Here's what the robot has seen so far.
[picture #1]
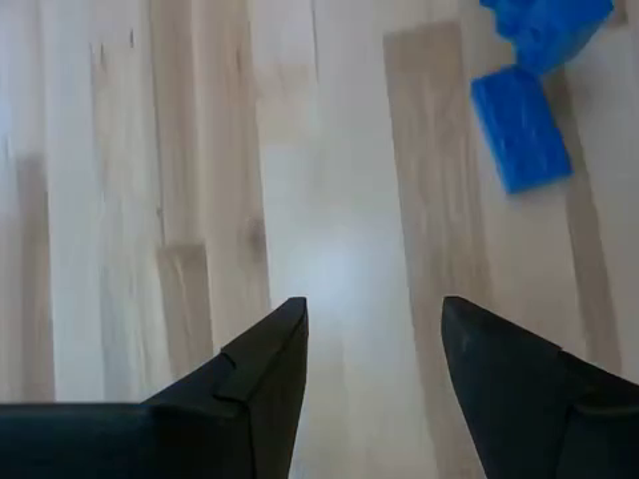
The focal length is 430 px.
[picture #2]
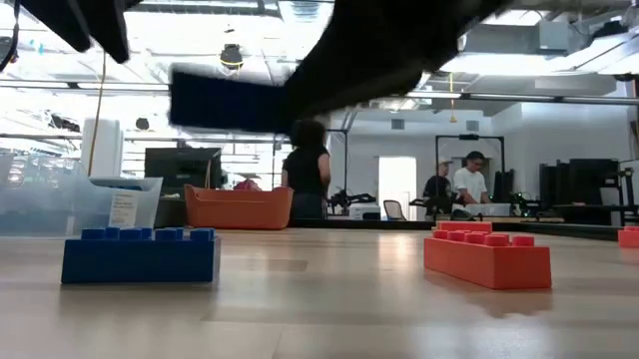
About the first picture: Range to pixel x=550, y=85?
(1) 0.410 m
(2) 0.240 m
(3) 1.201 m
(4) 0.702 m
(2) 0.240 m

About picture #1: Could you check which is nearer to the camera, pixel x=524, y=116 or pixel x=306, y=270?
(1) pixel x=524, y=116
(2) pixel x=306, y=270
(1) pixel x=524, y=116

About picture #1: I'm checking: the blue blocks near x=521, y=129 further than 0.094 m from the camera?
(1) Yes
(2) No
(1) Yes

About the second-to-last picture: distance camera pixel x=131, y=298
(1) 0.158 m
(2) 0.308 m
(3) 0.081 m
(2) 0.308 m

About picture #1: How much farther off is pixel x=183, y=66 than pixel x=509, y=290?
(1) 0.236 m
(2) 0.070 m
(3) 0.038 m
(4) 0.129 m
(2) 0.070 m

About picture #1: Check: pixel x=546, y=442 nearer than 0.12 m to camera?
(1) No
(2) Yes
(2) Yes

